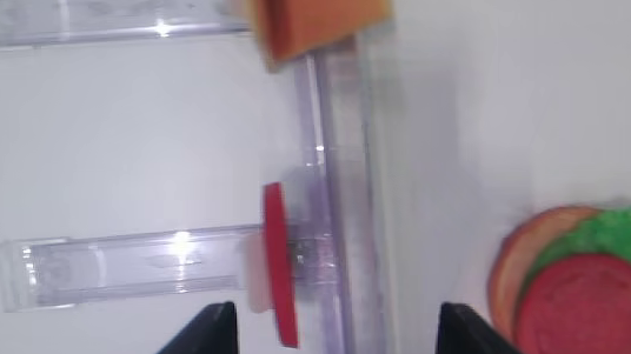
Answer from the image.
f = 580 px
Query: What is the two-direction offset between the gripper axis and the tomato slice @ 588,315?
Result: 13.3 centimetres right and 10.1 centimetres down.
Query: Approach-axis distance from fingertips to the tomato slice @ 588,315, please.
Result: 15.5 centimetres.
